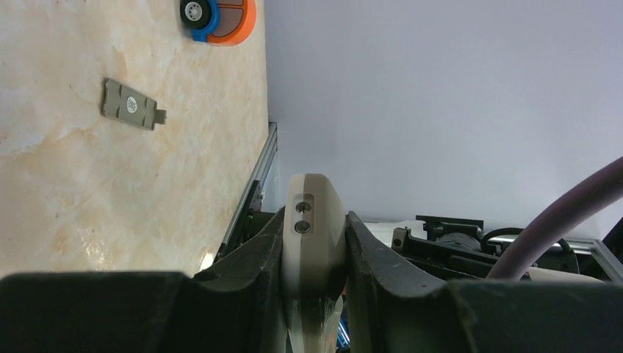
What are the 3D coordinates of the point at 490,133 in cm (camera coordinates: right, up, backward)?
(40.4, 10.0, -73.3)

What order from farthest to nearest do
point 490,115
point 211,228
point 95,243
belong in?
point 490,115
point 211,228
point 95,243

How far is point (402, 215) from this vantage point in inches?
35.30

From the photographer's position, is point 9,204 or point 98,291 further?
point 9,204

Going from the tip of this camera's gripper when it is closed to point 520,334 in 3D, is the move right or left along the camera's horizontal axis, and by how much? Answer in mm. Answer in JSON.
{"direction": "right", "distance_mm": 20}

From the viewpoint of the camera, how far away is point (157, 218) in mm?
269

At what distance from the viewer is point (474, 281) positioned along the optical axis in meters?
0.034

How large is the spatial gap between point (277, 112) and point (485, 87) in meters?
0.464

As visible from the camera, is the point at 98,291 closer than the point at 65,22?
Yes

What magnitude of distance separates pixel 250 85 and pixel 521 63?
547 mm

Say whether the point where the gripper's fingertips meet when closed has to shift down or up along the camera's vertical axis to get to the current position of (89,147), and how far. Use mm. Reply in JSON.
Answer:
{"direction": "up", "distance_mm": 36}

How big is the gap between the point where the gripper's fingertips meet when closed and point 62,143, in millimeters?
140

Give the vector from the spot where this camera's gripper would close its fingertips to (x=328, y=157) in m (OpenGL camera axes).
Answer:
(0.031, 0.069, -0.662)

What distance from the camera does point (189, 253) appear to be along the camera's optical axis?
0.340 metres

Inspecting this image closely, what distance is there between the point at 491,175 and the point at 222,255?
2.235 ft

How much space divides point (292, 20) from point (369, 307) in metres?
0.664

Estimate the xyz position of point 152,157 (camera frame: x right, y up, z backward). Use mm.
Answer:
(-132, 16, -253)

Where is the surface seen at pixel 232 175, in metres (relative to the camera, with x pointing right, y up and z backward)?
(-0.125, 0.002, -0.473)

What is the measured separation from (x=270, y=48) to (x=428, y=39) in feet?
1.060

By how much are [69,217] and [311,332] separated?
155 mm

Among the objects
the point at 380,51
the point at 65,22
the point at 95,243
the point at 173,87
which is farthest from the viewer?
the point at 380,51

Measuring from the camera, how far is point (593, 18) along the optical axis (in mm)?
589

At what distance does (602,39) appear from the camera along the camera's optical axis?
0.604 meters

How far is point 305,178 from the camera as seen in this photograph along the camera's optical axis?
118 mm

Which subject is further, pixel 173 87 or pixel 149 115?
pixel 173 87

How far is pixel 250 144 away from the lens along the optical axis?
56.4cm

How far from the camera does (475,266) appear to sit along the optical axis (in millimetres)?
219
